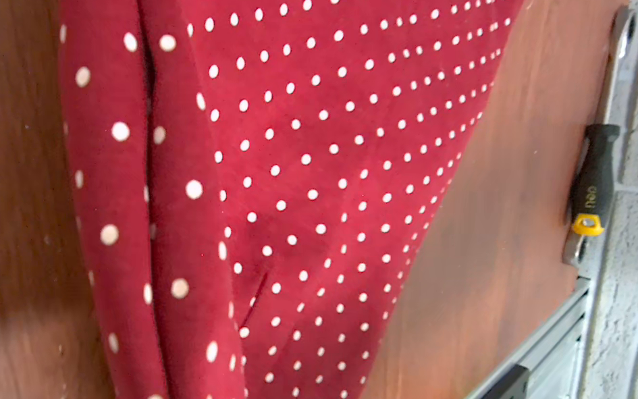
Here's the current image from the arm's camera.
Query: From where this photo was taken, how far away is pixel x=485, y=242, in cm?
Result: 37.4 cm
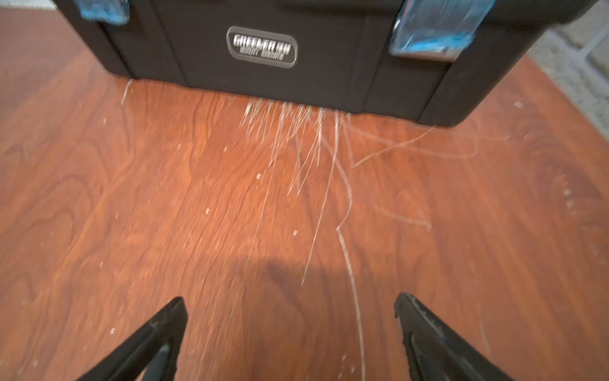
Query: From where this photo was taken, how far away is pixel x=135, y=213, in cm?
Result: 15.9 cm
